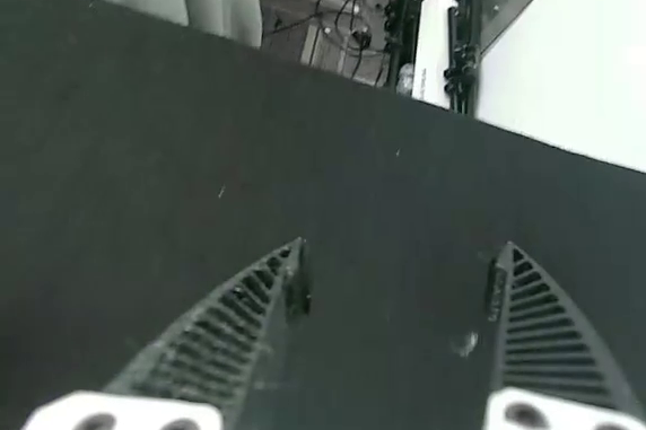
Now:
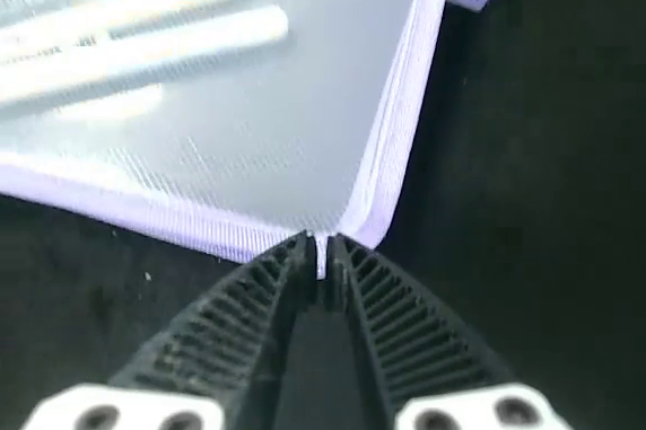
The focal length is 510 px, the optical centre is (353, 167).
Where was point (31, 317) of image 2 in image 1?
out of view
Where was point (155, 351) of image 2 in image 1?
on the gripper
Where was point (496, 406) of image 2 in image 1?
on the gripper
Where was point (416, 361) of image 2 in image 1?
on the gripper
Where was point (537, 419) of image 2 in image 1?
on the gripper
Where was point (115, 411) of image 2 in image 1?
on the gripper
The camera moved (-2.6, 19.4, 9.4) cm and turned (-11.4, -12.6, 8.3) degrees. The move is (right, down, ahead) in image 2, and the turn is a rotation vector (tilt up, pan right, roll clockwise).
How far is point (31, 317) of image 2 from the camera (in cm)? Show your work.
In image 1: out of view, so can't triangulate
Depth ≈ 17.9 cm
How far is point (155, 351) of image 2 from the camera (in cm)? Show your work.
In image 1: it moves with the camera, so can't triangulate
Depth ≈ 8.8 cm
